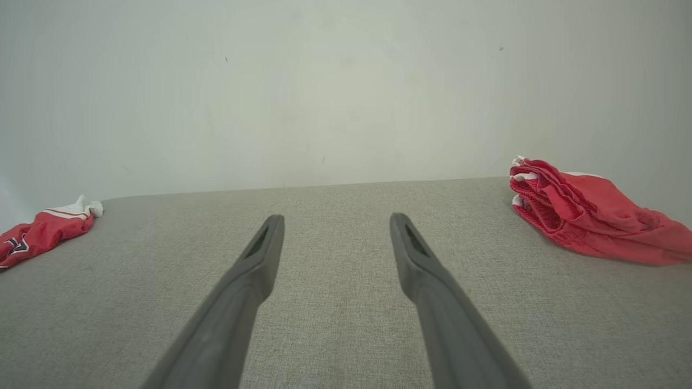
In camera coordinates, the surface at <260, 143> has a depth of 64 cm.
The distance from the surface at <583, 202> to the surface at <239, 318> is 31 cm.
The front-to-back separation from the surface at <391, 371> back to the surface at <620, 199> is 12 cm.
